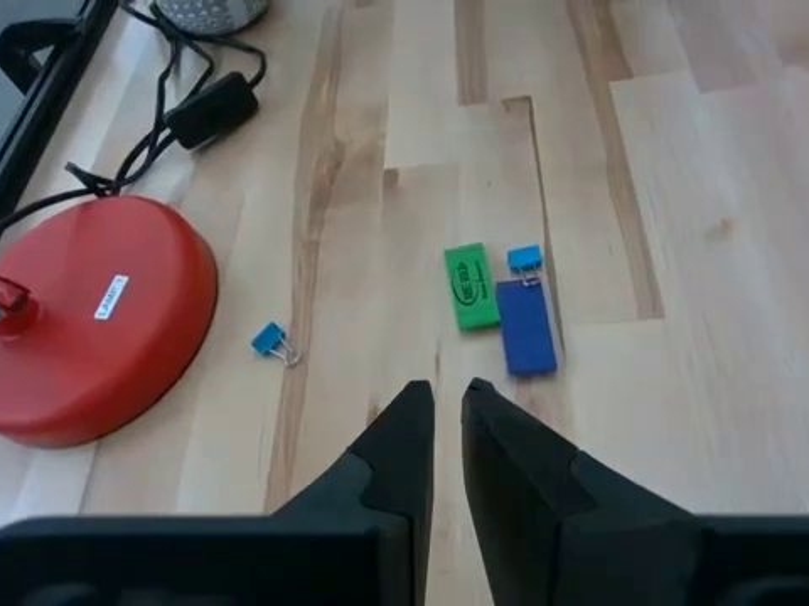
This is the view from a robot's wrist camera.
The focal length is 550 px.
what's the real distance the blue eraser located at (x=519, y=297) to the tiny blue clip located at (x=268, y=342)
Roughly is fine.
Looks like 122 mm.
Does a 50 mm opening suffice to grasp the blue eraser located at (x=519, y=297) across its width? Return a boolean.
true
